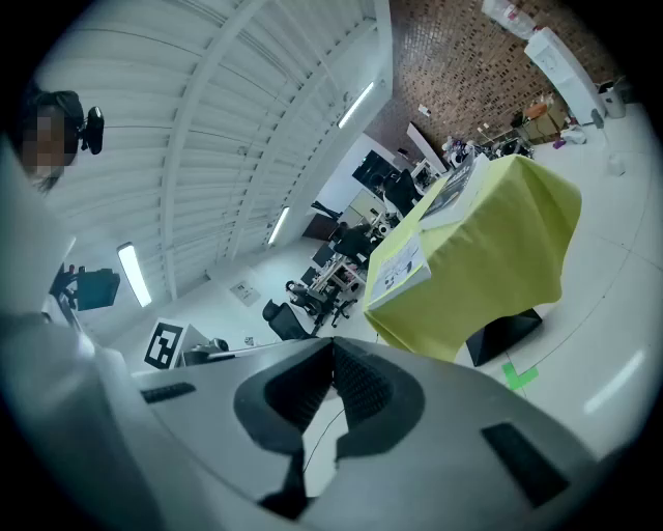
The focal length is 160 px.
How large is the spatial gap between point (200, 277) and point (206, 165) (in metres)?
2.62

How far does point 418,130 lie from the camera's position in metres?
3.34

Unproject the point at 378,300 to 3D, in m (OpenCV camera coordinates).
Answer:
(0.127, 0.098, 0.400)

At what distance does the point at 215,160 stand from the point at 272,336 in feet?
10.63

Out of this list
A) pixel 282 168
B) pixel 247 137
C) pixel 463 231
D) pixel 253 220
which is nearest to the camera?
pixel 463 231

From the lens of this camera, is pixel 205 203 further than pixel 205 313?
No

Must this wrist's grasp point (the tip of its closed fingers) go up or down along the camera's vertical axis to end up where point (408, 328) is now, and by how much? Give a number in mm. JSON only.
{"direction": "down", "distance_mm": 140}

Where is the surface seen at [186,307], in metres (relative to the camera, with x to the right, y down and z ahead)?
(-2.859, 0.880, 2.413)

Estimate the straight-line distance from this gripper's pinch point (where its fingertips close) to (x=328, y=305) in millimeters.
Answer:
3010

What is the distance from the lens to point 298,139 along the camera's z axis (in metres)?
2.67

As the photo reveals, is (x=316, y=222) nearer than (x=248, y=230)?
No

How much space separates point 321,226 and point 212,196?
4122 mm

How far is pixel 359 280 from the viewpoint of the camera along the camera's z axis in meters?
3.13

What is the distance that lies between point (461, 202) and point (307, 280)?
405.6cm

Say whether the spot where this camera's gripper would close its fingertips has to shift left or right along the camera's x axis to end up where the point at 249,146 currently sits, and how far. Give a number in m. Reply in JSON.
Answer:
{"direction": "left", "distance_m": 1.248}

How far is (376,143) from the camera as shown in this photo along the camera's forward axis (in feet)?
15.61

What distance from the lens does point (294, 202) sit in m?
4.25

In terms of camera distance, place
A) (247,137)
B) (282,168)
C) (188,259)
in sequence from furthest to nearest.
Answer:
(282,168) → (188,259) → (247,137)

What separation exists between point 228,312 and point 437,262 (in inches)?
140.38

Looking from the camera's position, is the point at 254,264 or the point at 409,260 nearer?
the point at 409,260

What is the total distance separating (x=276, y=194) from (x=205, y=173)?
1.93 meters

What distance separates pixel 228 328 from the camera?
261.3 centimetres

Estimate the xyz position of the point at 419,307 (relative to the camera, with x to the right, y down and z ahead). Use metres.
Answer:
(0.243, 0.122, 0.392)

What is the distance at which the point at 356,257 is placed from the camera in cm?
257.7

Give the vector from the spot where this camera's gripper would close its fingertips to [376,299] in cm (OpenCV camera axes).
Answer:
(13.2, 4.5, 30.7)

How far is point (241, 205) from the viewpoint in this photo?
110.61 inches

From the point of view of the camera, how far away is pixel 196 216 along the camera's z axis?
200.3 centimetres
